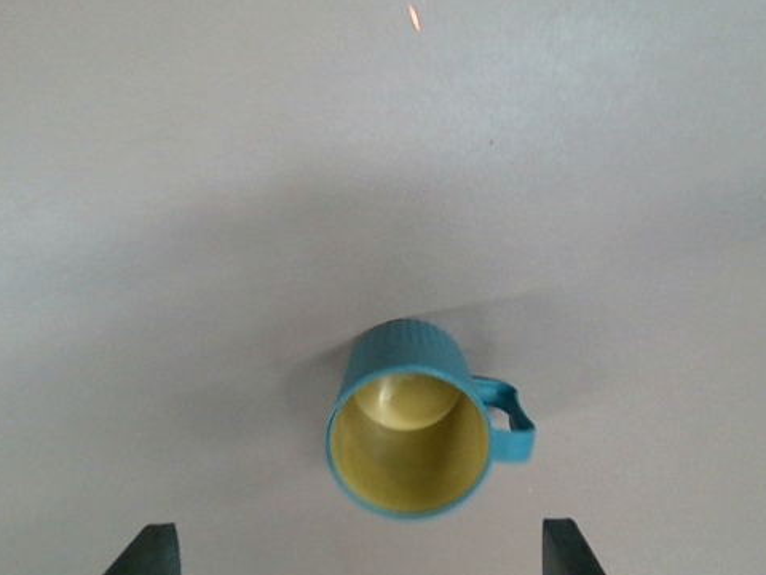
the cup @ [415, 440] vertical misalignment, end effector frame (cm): 4.8 down
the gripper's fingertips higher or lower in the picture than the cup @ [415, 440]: lower
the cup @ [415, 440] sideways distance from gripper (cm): 2.1 right
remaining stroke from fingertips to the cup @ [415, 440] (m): 0.217
